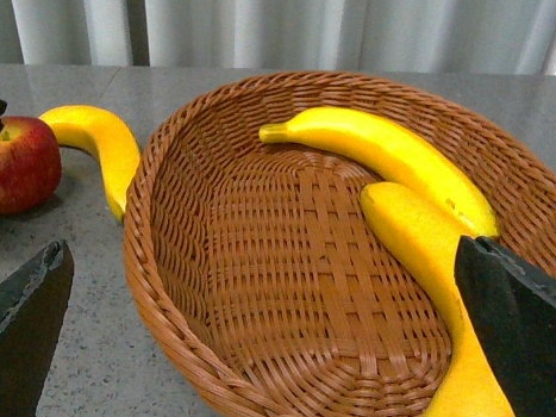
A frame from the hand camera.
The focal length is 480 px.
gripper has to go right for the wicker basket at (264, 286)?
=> yep
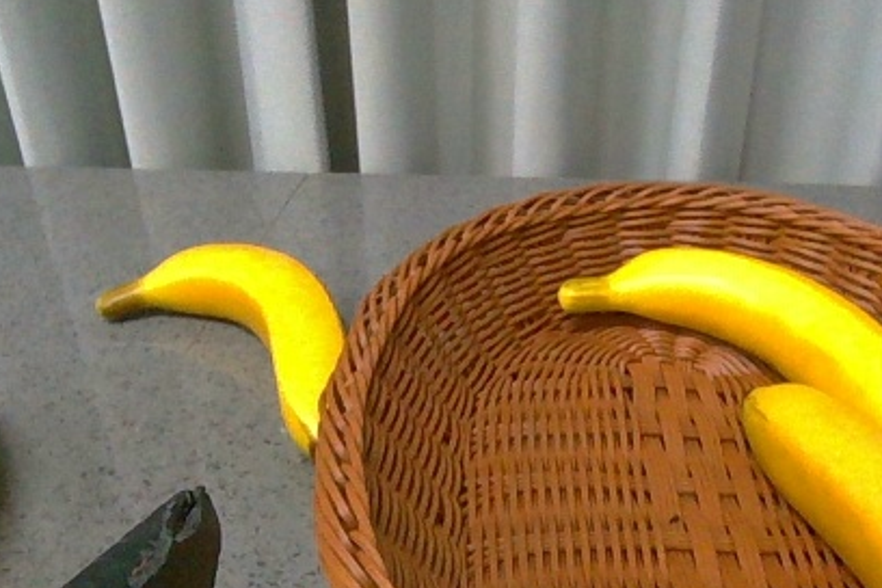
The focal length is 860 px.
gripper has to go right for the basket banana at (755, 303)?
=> yep
